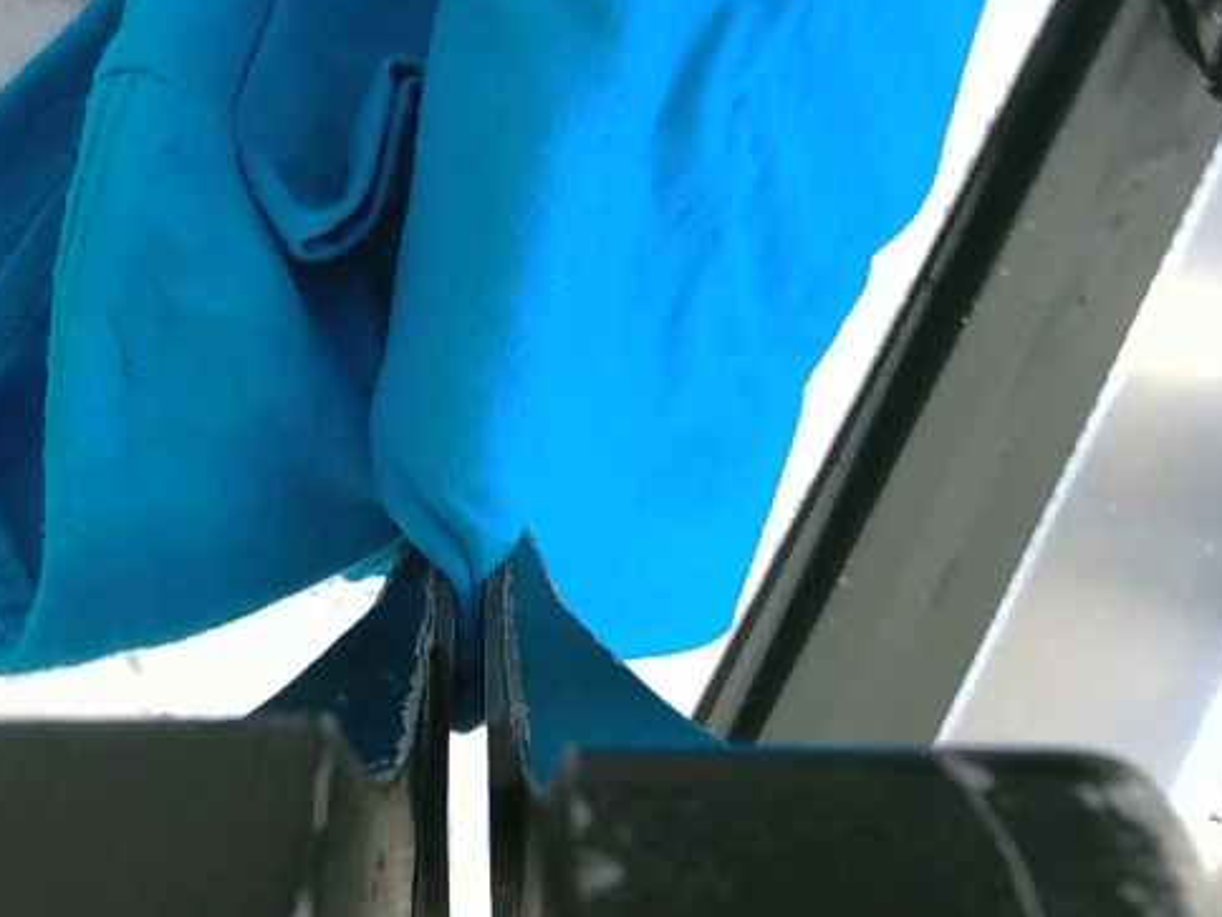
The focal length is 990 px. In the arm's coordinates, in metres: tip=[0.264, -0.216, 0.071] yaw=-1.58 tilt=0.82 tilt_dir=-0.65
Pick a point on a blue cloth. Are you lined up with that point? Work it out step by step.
Blue cloth: pixel (445, 195)
Where the gripper would land if lowered vertically: (305, 445)
Error right in the picture ≈ -0.010 m (as if seen from straight overhead; perspective puts the point's pixel right of the landing spot)
Error up in the picture ≈ 0.052 m
Picture right, in the arm's axes = (cos(yaw), sin(yaw)) = (cos(-1.58), sin(-1.58)) = (-0.009, -1.000)
Picture up, in the arm's axes = (-sin(yaw), cos(yaw)) = (1.000, -0.009)
Move = error right · picture right + error up · picture up = -0.010 · (-0.009, -1.000) + 0.052 · (1.000, -0.009) = (0.052, 0.010) m
Target = tip + move = (0.264, -0.216) + (0.052, 0.010) = (0.316, -0.206) m
Length of the move = √(0.052² + 0.010²) = 0.053 m
Lined up (within 0.02 m)? 0.053 ≥ 0.02, so no
